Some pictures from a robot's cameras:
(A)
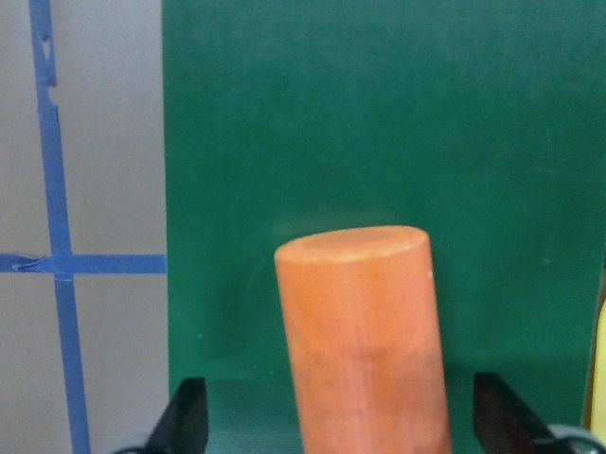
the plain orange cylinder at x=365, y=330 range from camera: 12.4 centimeters.
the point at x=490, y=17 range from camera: 13.8 centimeters.
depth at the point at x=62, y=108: 21.3 centimeters.
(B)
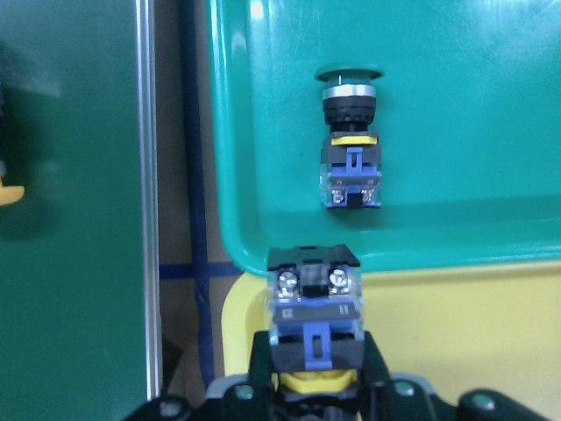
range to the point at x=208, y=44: 22.2 centimeters.
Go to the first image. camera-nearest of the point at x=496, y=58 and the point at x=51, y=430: The point at x=496, y=58.
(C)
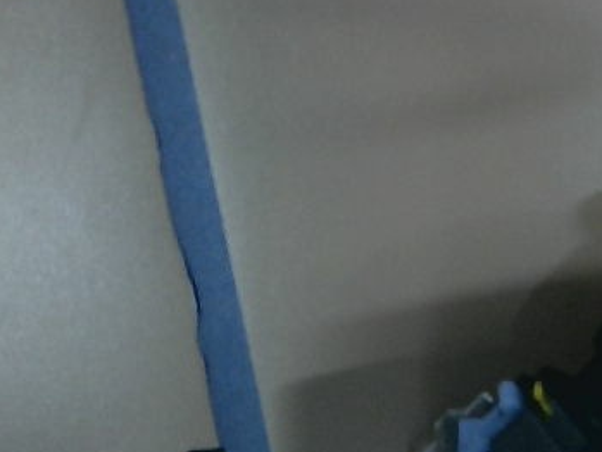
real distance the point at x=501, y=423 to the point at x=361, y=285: 4.0 centimeters.
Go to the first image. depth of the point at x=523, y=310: 15.1 centimeters.
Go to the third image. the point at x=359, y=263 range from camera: 15.6 centimeters.
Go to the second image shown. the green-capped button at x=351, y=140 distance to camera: 21.4 centimeters.
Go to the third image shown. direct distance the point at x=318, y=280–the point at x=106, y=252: 4.2 centimeters.
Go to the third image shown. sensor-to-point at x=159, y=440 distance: 16.9 centimeters.
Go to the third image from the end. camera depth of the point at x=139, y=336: 22.9 centimeters.
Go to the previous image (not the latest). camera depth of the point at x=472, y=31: 24.6 centimeters.
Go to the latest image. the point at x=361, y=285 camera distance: 15.6 centimeters.
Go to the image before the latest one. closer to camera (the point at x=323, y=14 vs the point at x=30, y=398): The point at x=30, y=398.
